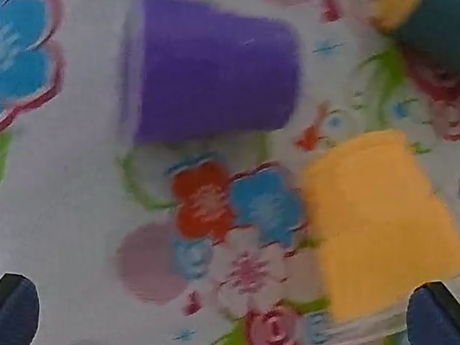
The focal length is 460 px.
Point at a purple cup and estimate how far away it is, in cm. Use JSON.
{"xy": [204, 70], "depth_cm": 17.4}
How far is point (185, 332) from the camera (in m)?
0.204
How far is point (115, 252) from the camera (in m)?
0.209
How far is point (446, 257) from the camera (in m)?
0.169
